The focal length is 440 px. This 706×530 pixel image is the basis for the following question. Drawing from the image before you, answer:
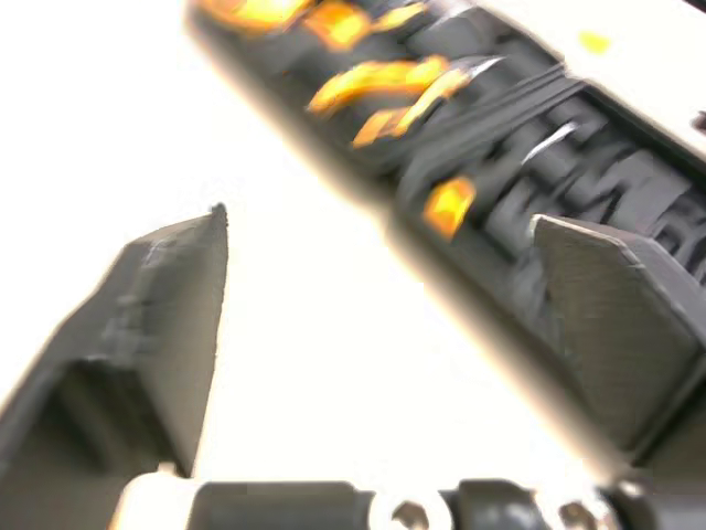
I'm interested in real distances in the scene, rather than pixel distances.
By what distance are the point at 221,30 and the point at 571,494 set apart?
0.333 m

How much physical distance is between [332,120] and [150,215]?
11.7 cm

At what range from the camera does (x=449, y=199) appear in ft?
0.741

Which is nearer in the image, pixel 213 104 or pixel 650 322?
pixel 650 322

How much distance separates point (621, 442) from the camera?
0.070m

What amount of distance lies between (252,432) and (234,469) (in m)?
0.013

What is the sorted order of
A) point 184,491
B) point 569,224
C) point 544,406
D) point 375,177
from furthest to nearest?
1. point 375,177
2. point 544,406
3. point 569,224
4. point 184,491

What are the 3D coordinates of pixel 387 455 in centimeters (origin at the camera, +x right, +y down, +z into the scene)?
(1.2, 6.7, 15.0)

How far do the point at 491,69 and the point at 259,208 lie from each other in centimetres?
21.0

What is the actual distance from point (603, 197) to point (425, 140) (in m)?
0.113

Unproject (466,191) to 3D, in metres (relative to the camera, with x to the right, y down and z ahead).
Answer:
(0.060, -0.038, 0.229)

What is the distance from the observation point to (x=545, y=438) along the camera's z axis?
168mm

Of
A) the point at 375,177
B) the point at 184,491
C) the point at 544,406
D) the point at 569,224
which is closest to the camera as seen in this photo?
the point at 184,491

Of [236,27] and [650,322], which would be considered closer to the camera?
[650,322]

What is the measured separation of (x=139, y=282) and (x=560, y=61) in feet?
1.323

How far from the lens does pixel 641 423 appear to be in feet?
0.217

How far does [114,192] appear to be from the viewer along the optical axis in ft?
0.641

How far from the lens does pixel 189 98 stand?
25.1 centimetres

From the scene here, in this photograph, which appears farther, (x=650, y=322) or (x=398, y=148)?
(x=398, y=148)

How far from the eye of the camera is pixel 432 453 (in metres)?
0.155

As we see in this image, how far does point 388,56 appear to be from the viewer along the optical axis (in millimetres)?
292

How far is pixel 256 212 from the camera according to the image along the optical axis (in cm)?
20.9

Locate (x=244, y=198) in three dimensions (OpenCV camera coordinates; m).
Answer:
(-0.053, -0.032, 0.213)
